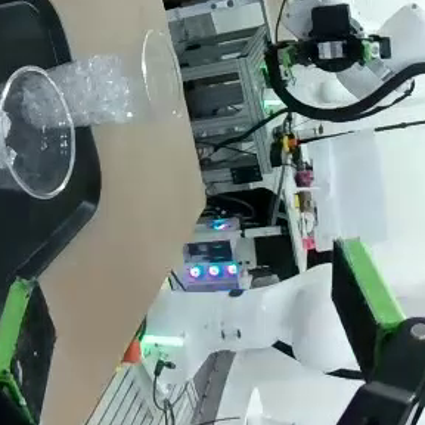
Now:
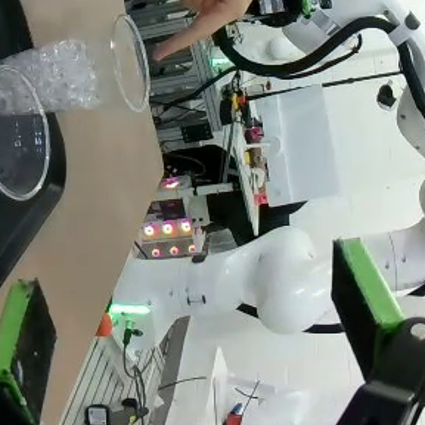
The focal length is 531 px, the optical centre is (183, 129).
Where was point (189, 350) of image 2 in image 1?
[229, 394]
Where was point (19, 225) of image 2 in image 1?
[48, 238]
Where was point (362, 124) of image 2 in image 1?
[414, 172]
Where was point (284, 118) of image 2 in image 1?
[335, 163]
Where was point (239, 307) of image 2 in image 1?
[275, 344]
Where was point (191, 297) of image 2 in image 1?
[225, 331]
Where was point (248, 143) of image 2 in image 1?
[298, 187]
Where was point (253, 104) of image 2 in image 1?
[304, 147]
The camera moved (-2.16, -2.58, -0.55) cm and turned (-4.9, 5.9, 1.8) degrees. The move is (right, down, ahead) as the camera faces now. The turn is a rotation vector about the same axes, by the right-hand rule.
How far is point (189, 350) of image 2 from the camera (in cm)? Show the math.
Same point in image 1: (229, 394)
Lens distortion: too large to triangulate
Depth by eye ≈ 330.4 cm
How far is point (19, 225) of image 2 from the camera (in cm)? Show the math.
Same point in image 1: (48, 238)
Lens distortion: too large to triangulate
Depth by eye ≈ 53.1 cm
